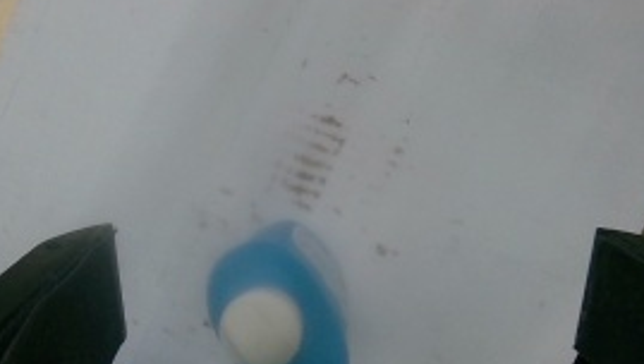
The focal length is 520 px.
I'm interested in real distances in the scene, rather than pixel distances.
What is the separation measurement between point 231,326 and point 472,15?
0.301 m

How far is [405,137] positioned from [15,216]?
0.314 m

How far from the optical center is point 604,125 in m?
0.388

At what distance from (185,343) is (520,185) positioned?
281 mm

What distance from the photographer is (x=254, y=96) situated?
15.68 inches

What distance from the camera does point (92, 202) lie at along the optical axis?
40.1 centimetres

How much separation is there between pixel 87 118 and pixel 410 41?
25.6cm

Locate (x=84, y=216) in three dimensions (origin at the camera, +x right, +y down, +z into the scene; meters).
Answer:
(-0.188, 0.028, 0.401)

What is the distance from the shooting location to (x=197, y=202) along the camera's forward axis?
39.7cm

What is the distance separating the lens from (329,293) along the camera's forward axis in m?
0.249

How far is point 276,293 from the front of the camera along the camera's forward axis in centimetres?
21.2

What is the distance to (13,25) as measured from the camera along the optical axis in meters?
0.408

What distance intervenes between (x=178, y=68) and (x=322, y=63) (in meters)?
0.111

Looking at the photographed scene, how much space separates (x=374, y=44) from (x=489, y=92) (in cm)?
9.2

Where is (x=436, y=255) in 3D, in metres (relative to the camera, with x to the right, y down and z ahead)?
(0.085, 0.055, 0.390)

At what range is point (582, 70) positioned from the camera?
390 mm

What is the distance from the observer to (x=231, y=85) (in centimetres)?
39.9

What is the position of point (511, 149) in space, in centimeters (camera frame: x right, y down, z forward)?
(13.8, -2.3, 39.0)
